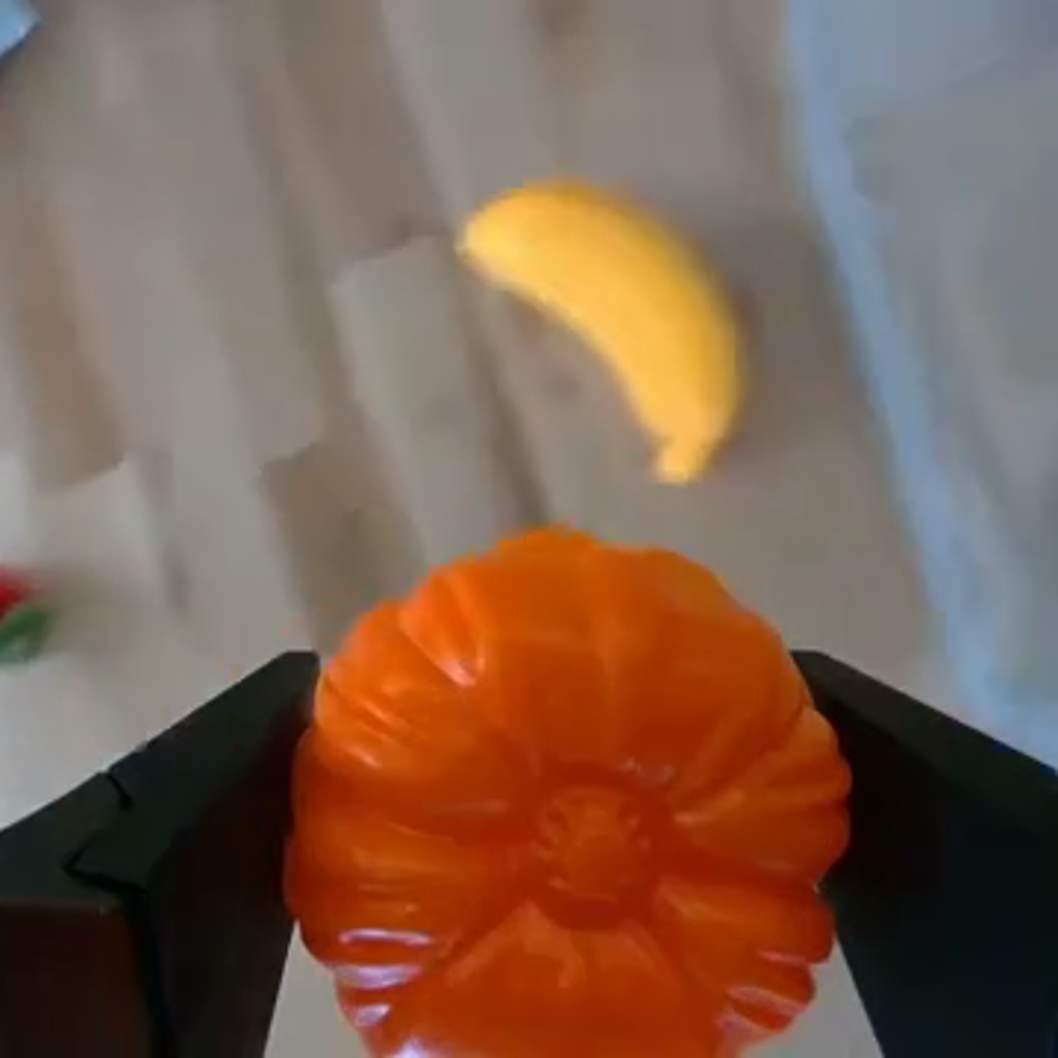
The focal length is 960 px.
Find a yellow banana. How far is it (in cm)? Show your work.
Pixel: (565, 245)
Opposite edges: (522, 188), (730, 424)
Span in the image = √((730 - 522)² + (424 - 188)²) = 315 px
Real span ≈ 8.7 cm
Distance from the camera = focal length · real span / span in the image = 960 · 8.7 / 315 = 26.5 cm
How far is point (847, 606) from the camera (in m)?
0.26
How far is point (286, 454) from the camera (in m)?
0.30
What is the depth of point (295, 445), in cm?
30.3
